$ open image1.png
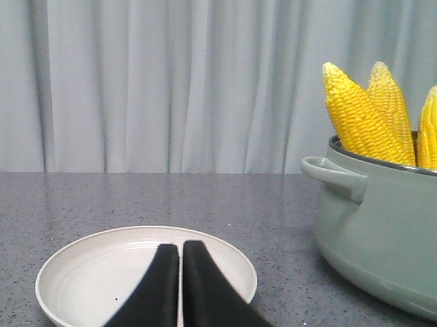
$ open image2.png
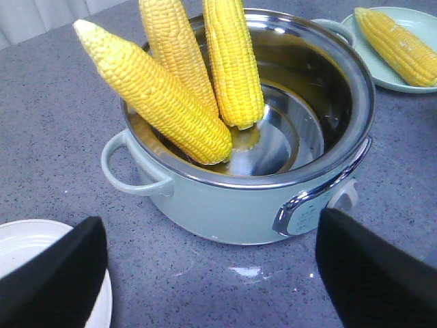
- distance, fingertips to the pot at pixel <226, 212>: 0.168 m
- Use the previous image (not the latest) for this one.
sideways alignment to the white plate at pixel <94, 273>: Left by 0.080 m
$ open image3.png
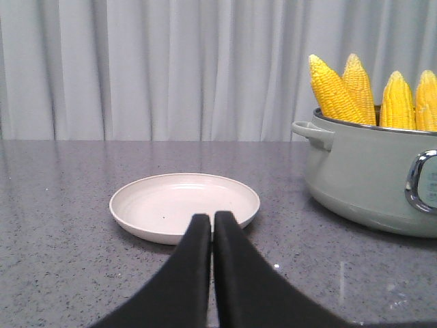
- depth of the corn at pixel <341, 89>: 0.472 m
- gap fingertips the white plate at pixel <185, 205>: 0.358 m
